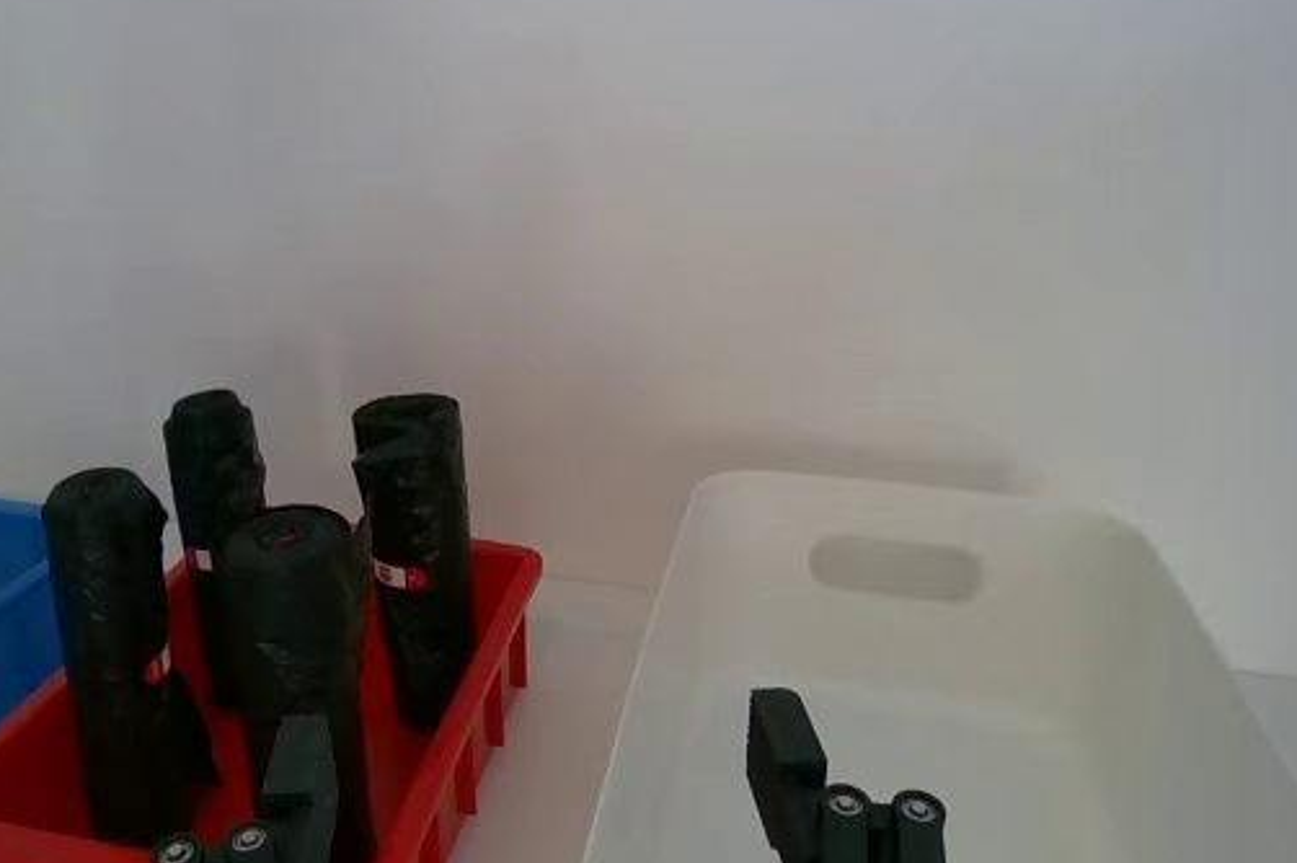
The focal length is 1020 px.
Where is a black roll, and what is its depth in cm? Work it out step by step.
Position in the image: (145, 753)
Endpoints: (66, 667), (167, 648)
Size in pixels = √((167 - 66)² + (667 - 648)²) = 103 px
Physical size ≈ 3.7 cm
Distance from the camera = focal length · physical size / size in pixels = 1020 · 3.7 / 103 = 36.6 cm
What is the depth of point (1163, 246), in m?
0.47
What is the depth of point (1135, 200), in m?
0.47
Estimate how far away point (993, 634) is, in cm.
47.9
